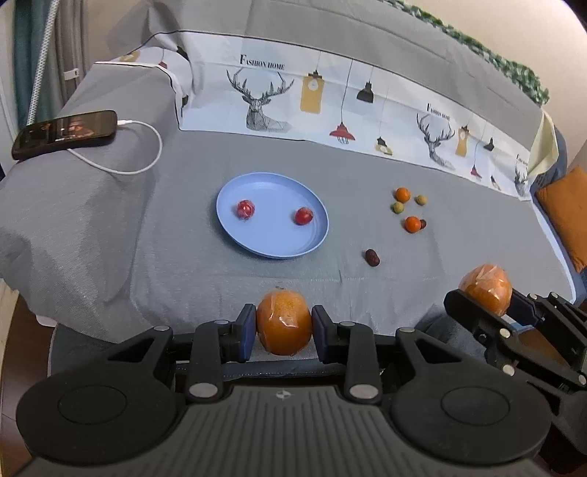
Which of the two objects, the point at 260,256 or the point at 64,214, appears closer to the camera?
the point at 64,214

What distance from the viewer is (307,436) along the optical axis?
0.150 feet

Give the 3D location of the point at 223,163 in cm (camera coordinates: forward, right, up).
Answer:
(54.2, -13.1, 17.0)

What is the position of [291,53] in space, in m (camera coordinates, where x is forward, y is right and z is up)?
(0.611, 0.014, 0.521)

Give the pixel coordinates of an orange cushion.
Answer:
(565, 217)

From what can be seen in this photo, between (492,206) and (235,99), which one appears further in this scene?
(492,206)

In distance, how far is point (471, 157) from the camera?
0.85 m

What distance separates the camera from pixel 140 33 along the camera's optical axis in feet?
1.67

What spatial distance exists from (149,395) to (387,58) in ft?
2.92

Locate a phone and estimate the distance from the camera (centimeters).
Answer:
[66, 132], 25.1 centimeters

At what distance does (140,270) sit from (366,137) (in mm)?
688

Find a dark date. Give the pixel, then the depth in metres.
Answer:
(371, 257), 0.463 metres

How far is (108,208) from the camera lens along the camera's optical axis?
0.909 ft

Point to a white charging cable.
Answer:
(160, 146)

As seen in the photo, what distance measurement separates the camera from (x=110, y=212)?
28.3cm

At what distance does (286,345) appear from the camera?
0.12m

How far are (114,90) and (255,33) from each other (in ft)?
1.39

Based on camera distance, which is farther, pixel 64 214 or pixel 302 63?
pixel 302 63

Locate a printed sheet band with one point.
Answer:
[330, 106]

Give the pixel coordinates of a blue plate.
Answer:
(272,235)

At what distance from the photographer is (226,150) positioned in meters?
0.57

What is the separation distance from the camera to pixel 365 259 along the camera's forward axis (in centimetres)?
47.1

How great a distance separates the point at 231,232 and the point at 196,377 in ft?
1.24
